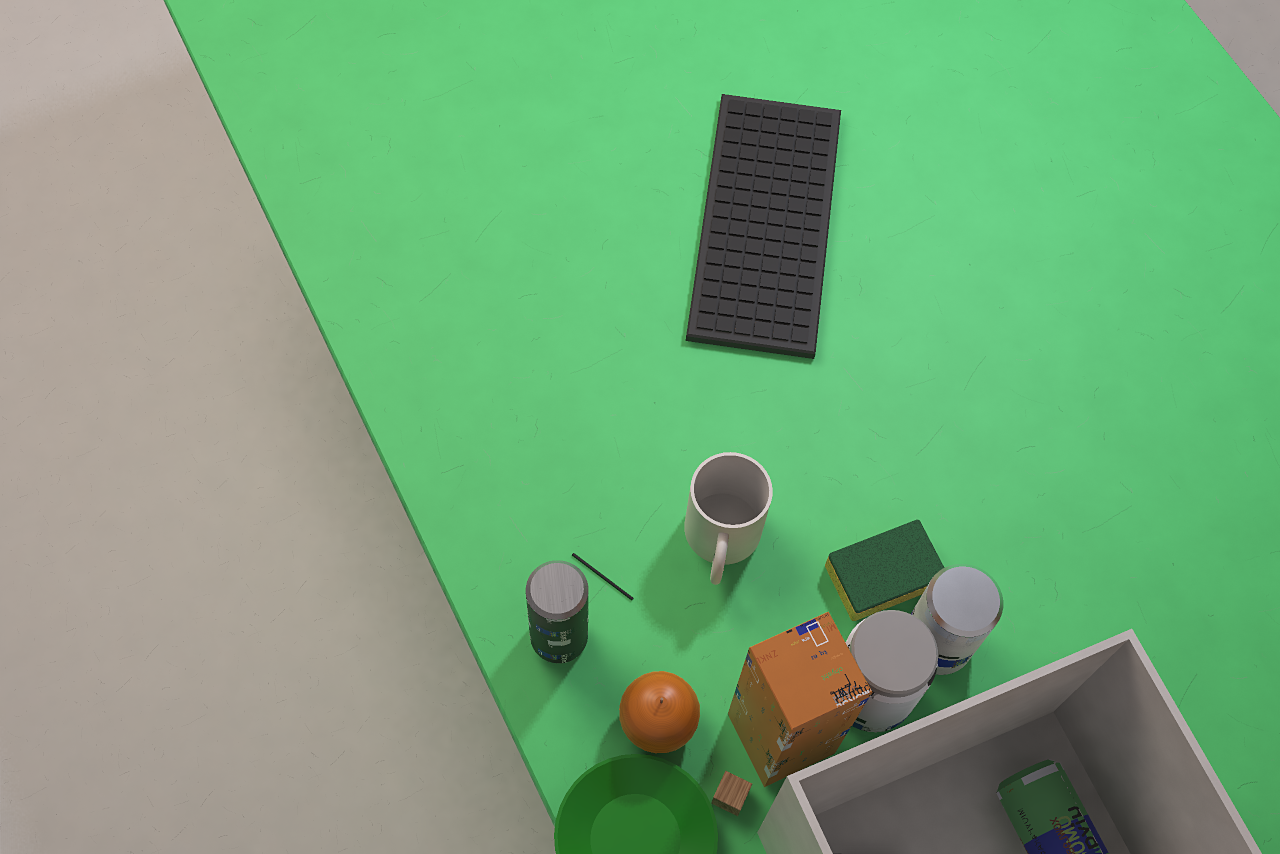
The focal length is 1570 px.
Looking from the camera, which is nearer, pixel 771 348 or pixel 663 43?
pixel 771 348

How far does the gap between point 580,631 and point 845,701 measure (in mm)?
263

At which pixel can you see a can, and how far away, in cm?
(557, 611), 130.7 cm

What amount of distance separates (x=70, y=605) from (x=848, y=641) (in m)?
1.217

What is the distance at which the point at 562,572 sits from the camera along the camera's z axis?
1.322 metres

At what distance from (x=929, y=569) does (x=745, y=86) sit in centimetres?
58.9

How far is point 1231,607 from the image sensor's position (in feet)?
4.827

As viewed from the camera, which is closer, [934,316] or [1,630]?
[934,316]

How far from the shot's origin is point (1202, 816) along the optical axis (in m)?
1.211

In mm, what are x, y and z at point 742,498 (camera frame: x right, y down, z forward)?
(98, 68, 1495)

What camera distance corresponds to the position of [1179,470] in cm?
153.0

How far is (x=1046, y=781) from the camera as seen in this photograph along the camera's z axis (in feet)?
4.365

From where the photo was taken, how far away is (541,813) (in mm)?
2006

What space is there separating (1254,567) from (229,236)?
5.055 feet

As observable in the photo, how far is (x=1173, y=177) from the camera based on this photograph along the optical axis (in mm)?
1678

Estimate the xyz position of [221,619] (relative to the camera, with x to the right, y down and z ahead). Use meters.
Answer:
(-0.562, 0.258, 2.102)

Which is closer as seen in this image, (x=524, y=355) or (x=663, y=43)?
(x=524, y=355)

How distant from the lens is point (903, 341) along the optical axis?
62.24 inches
